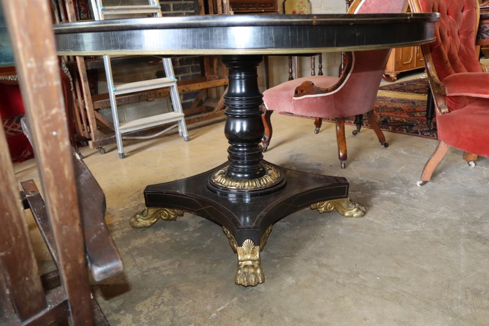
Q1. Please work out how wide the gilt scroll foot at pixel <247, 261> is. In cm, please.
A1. My estimate is 8.2 cm.

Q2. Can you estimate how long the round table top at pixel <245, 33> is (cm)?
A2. Roughly 110.2 cm at its longest.

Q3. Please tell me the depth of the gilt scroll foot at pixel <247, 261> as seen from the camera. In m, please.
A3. 2.047 m from the camera.

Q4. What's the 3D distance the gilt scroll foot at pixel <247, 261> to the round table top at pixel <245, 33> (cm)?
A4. About 84.6 cm apart.

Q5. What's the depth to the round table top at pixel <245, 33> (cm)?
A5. Looks like 160.7 cm.

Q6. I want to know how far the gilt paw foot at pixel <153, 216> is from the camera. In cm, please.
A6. 248.3 cm.

